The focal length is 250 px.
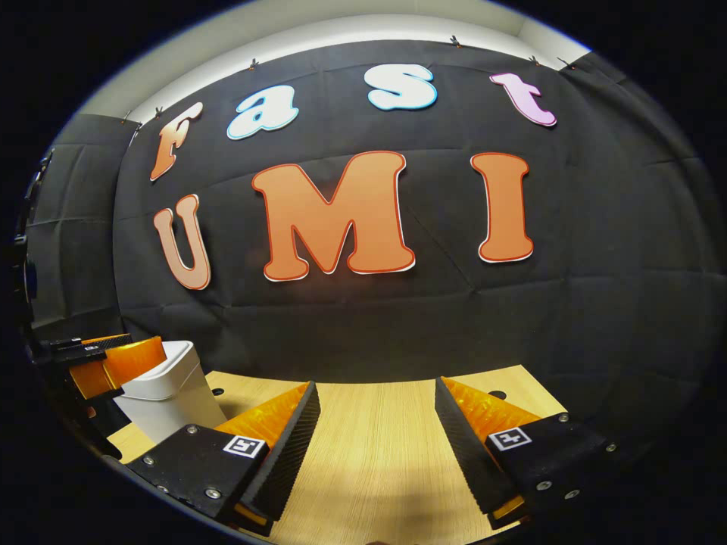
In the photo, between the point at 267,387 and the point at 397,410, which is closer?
the point at 397,410

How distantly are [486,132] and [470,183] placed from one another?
0.194 m

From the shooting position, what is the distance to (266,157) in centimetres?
54.5

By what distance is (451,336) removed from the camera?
1.902 feet

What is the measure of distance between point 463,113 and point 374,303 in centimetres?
62.5

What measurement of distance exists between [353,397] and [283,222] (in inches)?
21.69

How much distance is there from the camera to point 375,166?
1.697ft

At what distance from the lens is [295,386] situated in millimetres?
638

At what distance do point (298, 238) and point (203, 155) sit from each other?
468 millimetres

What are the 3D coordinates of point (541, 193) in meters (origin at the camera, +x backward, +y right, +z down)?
(-0.482, 0.466, -0.242)

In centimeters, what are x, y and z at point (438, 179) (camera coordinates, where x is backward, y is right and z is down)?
(-50.9, 17.3, -24.8)

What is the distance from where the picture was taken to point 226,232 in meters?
0.582

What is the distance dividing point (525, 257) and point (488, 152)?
0.318m

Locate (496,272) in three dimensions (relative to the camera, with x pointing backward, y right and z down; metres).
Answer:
(-0.533, 0.326, -0.003)

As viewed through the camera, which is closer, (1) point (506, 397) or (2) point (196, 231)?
(1) point (506, 397)

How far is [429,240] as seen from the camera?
0.534 meters

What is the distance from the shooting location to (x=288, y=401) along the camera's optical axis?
0.117 m

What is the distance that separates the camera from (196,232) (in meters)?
0.569

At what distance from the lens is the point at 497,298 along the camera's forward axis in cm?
54.6

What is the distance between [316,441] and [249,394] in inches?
11.97
